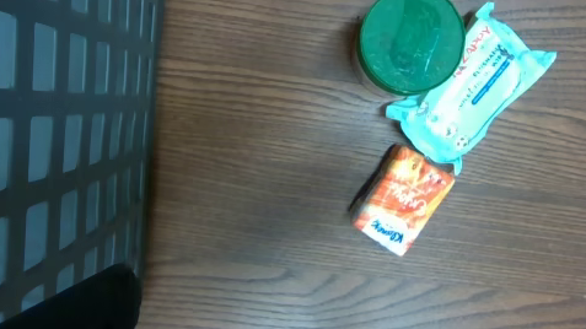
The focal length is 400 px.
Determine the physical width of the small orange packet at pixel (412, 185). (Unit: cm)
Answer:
about 5.2 centimetres
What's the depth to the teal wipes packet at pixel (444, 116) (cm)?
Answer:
about 30.6 centimetres
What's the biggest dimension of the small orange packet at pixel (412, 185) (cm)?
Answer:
about 7.3 centimetres
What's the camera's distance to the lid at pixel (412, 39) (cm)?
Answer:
about 24.1 centimetres
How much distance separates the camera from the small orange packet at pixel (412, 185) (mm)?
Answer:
about 308 millimetres
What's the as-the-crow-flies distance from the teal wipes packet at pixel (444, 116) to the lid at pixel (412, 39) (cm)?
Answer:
about 8.4 centimetres
